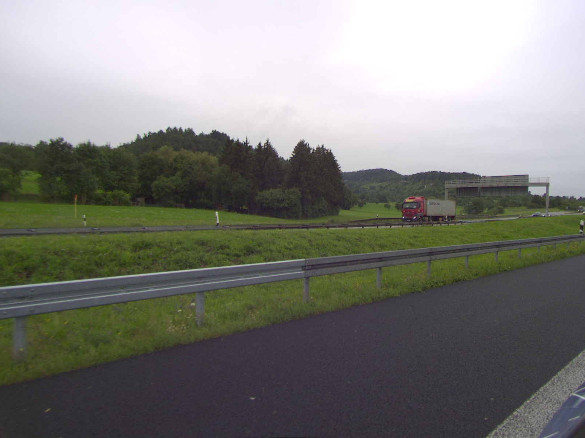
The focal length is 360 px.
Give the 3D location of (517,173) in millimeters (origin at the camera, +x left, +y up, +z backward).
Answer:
(-46142, 8924, -74373)

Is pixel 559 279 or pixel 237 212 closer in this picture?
pixel 559 279

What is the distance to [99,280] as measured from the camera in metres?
7.09

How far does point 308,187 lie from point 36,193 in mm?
48542

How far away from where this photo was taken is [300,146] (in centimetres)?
7654

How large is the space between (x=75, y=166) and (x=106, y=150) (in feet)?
56.8

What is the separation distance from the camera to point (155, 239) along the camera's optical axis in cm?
944

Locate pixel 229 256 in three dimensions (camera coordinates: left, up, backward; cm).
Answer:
(163, -94, -940)

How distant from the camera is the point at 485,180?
78.7 metres

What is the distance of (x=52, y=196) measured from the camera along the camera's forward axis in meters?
62.1

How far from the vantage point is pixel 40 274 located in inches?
265

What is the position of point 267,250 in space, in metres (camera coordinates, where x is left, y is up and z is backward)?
(0.72, -0.86, -10.27)

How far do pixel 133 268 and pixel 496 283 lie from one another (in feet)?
26.3

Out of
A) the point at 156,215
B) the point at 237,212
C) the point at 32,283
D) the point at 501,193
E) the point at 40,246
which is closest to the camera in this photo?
the point at 32,283

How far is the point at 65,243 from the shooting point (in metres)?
7.97

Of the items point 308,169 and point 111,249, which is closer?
point 111,249

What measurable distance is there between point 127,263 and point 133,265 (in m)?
0.20

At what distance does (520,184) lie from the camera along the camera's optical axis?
72.9 meters

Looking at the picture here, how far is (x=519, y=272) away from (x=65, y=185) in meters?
61.6

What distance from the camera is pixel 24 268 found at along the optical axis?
6778 mm

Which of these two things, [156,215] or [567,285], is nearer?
[567,285]

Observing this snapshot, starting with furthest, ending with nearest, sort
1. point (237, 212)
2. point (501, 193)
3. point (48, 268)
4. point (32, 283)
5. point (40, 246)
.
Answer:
point (501, 193) → point (237, 212) → point (40, 246) → point (48, 268) → point (32, 283)

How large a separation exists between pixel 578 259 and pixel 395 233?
648 cm
